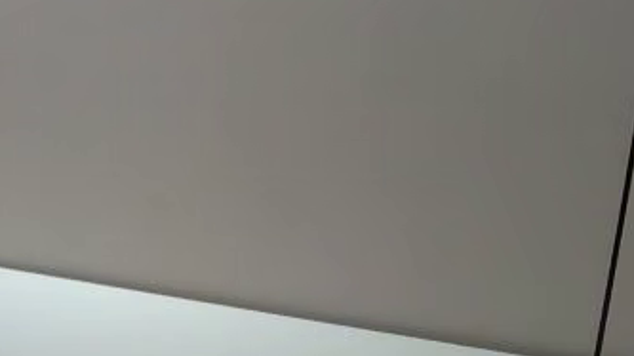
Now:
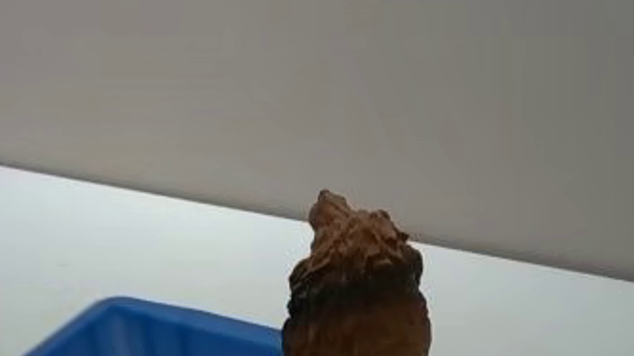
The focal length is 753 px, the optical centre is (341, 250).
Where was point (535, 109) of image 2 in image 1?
[372, 192]
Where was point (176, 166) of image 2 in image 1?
[36, 244]
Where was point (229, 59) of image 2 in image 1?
[88, 143]
